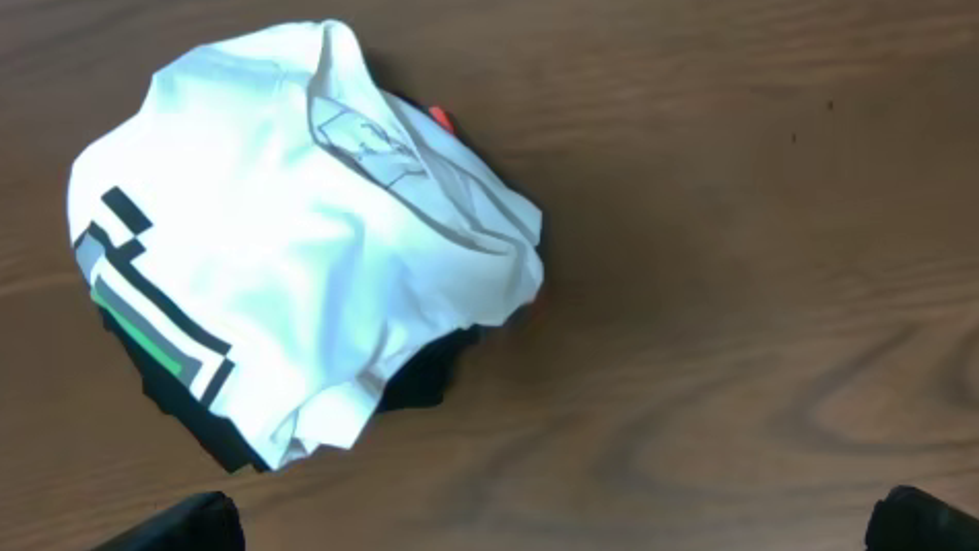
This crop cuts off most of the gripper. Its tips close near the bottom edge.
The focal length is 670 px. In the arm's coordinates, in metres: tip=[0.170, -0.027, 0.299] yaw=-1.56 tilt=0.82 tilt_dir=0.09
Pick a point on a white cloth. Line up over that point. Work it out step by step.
White cloth: pixel (339, 242)
Where the gripper would land: (597, 536)
Error right in the picture ~ -0.120 m
Error up in the picture ~ 0.130 m
Picture right, in the arm's axes = (cos(yaw), sin(yaw)) = (cos(-1.56), sin(-1.56)) = (0.011, -1.000)
Picture up, in the arm's axes = (-sin(yaw), cos(yaw)) = (1.000, 0.011)
Move = error right * picture right + error up * picture up = -0.120 * (0.011, -1.000) + 0.130 * (1.000, 0.011) = (0.129, 0.121) m
Target = tip + move = (0.170, -0.027) + (0.129, 0.121) = (0.299, 0.094) m
Distance to move = sqrt(0.129**2 + 0.121**2) = 0.177 m
Lined up before moving (within 0.02 m)? 0.177 >= 0.02, so no
